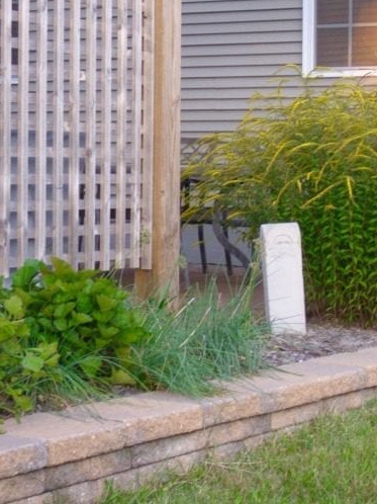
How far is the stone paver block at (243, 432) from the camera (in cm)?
403.9
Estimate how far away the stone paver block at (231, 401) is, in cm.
402.3
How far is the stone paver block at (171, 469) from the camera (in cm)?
374.8
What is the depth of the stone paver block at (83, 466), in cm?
346.5
